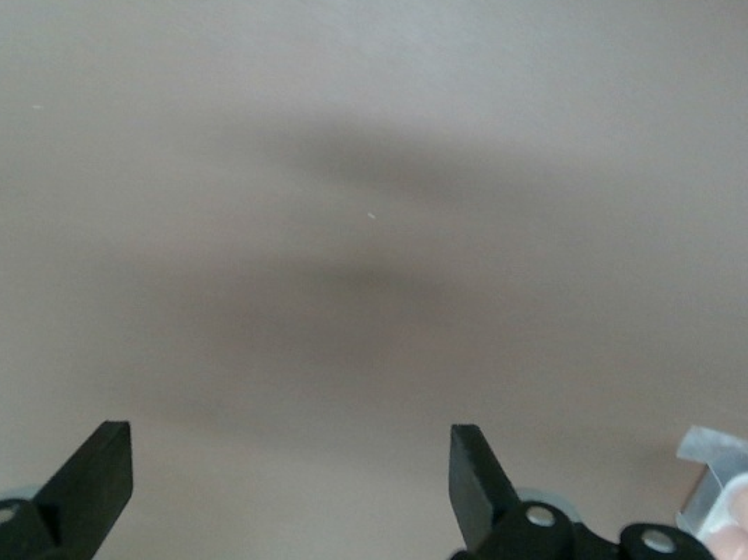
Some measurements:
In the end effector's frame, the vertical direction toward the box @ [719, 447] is down.
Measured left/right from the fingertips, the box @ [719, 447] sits 32.6 cm right.
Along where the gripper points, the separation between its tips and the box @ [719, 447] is 25.9 cm.
